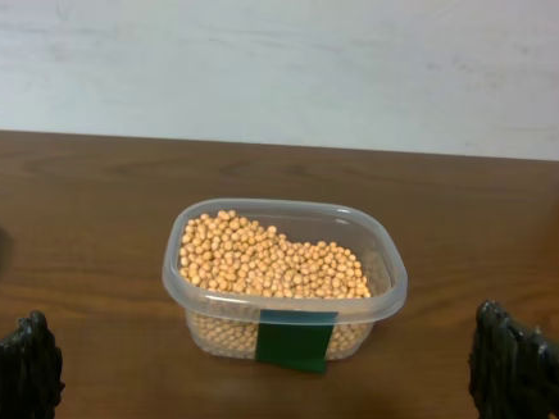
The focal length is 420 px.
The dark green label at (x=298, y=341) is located 18.3 cm from the end effector's fingertips.
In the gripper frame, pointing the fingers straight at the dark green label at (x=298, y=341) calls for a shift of 2.6 cm to the right and 11.9 cm down.
